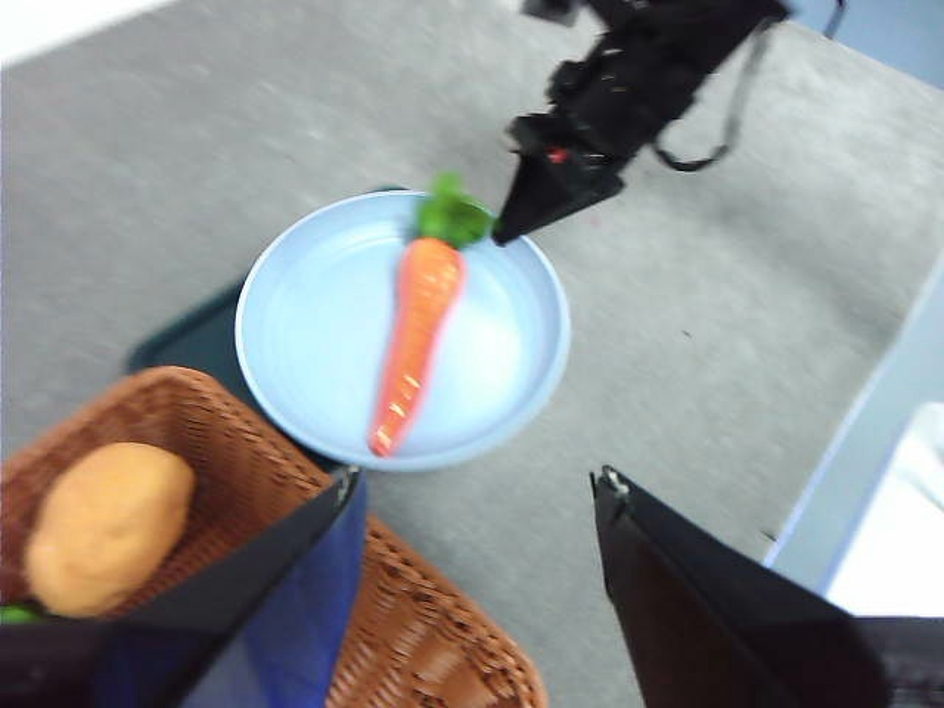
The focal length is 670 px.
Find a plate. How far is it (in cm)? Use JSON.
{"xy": [502, 369], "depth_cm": 47.6}
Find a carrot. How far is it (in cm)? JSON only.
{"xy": [418, 332], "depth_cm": 45.1}
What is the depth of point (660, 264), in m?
0.57
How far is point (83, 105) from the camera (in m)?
0.62
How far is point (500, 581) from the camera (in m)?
0.40
